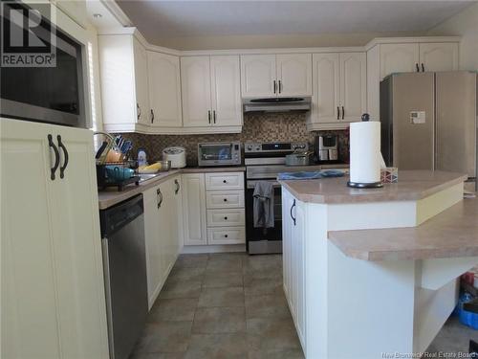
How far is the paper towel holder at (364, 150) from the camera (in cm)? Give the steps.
Opposite edges: (368, 120), (366, 188)
Actual span: about 31.1 cm
Span in pixels = sqrt((368 - 366)^2 + (188 - 120)^2) = 68 px
Focal length: about 310 px
Depth = focal length * actual span / span in pixels = 310 * 31.1 / 68 = 141.8 cm
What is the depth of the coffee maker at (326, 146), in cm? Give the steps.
Opposite edges: (326, 134), (326, 161)
Actual span: about 30.8 cm
Span in pixels = 161 - 134 = 27 px
Depth = focal length * actual span / span in pixels = 310 * 30.8 / 27 = 353.6 cm
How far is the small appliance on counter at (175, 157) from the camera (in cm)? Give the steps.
Opposite edges: (162, 157), (186, 157)
Actual span: about 26.5 cm
Span in pixels = 186 - 162 = 24 px
Depth = focal length * actual span / span in pixels = 310 * 26.5 / 24 = 342.3 cm
